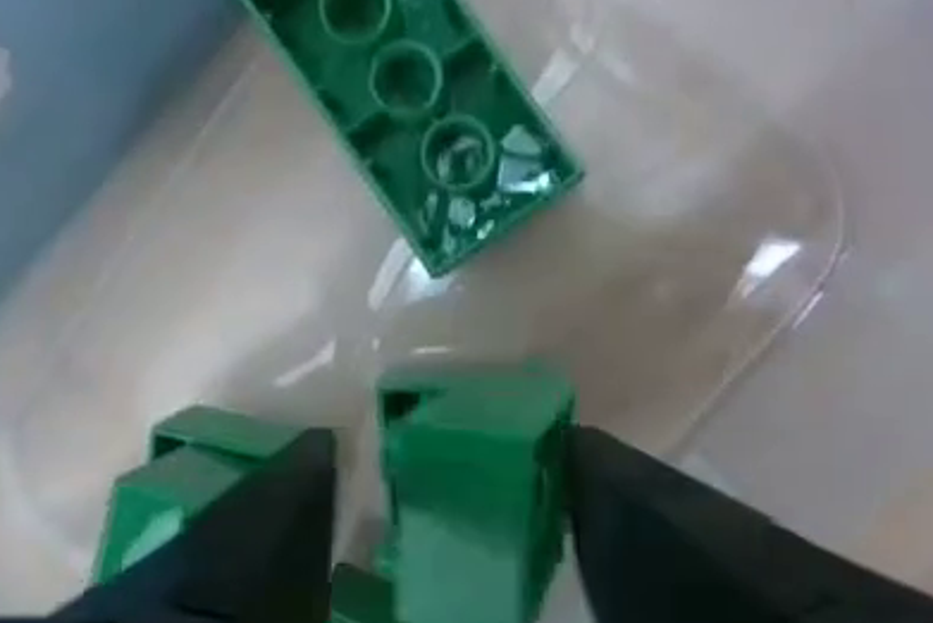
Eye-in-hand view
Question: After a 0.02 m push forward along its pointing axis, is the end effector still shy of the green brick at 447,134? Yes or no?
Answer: Yes

